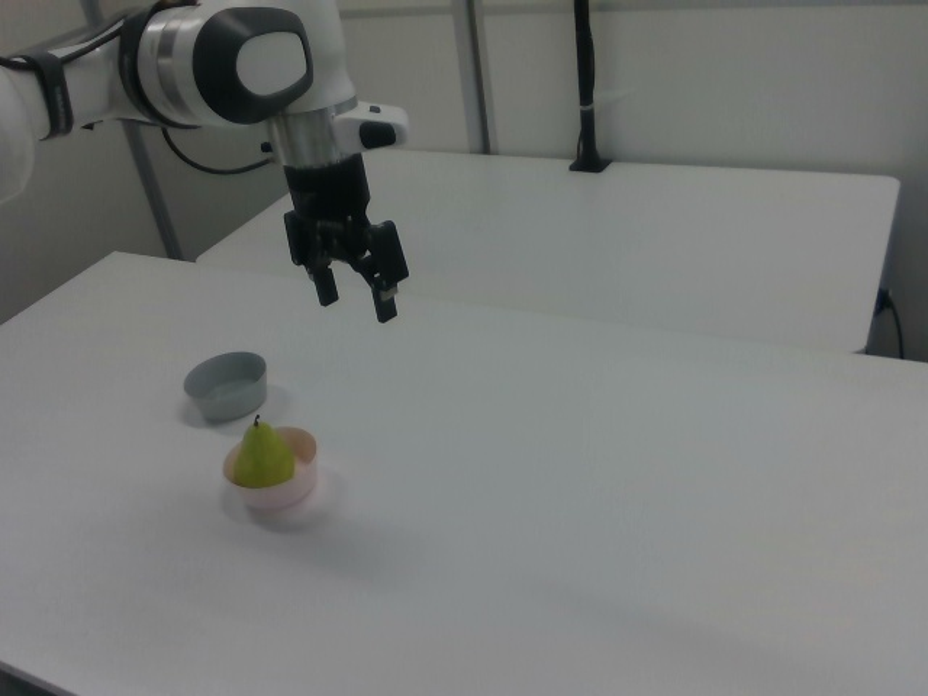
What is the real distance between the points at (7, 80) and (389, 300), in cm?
39.2
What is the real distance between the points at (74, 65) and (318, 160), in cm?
21.0
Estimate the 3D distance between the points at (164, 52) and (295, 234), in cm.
24.9
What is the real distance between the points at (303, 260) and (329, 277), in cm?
3.3
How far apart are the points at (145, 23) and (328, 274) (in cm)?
30.5
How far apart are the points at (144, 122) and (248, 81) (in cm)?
13.5
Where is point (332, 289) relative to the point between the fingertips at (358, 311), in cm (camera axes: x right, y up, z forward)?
-3.1, 2.4, 2.5
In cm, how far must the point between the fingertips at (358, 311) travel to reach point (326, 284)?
4.9
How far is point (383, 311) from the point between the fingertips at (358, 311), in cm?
5.1
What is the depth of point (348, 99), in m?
0.799
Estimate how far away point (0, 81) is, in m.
0.562
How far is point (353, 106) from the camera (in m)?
0.806
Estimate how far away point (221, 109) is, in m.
0.701
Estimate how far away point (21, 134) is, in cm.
56.6
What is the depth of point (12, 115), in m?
0.560
